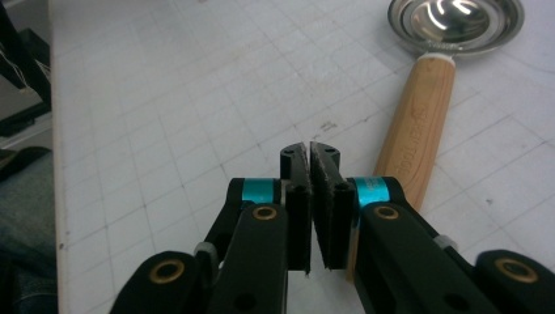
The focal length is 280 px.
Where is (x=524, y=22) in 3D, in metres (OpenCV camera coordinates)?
(0.149, -0.081, 0.170)

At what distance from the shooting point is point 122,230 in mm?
151

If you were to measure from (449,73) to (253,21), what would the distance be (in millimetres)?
150

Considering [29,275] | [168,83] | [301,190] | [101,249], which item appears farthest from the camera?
[29,275]

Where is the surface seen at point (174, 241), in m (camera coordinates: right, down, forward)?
(-0.051, 0.042, 0.142)

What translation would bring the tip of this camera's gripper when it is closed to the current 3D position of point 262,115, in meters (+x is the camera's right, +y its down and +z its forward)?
(-0.018, -0.033, 0.060)

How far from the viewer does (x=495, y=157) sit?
13.1 centimetres

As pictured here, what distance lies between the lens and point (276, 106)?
0.571 ft

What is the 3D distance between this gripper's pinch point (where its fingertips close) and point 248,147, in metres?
0.058

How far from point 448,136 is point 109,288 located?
0.183 m

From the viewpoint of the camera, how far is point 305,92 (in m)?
0.176

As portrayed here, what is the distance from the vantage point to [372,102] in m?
0.161

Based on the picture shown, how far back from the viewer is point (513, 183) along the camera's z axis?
12.4 cm

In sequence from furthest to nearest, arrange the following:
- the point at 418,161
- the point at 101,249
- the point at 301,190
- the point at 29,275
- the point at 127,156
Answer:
the point at 29,275
the point at 127,156
the point at 101,249
the point at 418,161
the point at 301,190

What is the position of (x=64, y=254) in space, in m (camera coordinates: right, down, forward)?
(-0.114, 0.052, 0.152)

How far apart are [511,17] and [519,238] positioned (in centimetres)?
12.5

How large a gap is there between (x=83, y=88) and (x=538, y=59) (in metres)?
0.307

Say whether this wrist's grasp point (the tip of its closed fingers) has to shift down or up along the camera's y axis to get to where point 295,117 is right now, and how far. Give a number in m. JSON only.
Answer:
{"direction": "up", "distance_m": 0.032}

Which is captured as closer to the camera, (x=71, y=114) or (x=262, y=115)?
(x=262, y=115)

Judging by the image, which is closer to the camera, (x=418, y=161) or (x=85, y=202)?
(x=418, y=161)

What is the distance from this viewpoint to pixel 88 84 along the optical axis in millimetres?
227

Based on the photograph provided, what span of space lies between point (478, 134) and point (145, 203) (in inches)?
6.97

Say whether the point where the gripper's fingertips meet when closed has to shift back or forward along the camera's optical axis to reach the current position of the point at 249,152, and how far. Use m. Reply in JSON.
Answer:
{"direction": "forward", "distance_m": 0.048}

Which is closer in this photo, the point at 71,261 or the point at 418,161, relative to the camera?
the point at 418,161

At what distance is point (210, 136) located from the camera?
0.172 metres

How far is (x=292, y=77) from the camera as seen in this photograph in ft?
0.604

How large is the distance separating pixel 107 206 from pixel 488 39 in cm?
23.1
